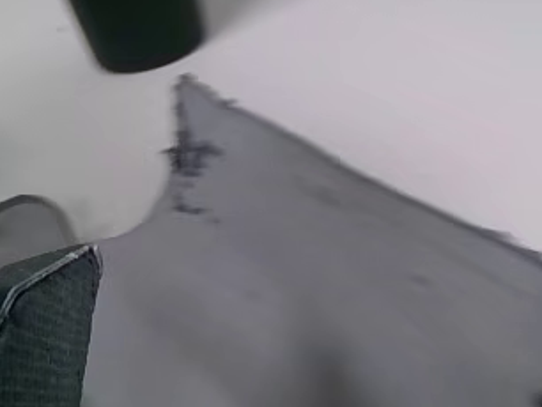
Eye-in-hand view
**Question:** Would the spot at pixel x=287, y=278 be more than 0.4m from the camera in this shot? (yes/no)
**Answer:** No

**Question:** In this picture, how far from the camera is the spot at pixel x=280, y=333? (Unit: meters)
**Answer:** 0.177m

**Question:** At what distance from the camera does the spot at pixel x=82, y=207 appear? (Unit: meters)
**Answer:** 0.252m

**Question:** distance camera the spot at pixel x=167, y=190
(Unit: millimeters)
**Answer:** 247mm

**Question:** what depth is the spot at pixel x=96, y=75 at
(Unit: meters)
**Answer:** 0.362m

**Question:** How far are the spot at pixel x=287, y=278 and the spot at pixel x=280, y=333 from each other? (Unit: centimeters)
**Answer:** 1.8cm

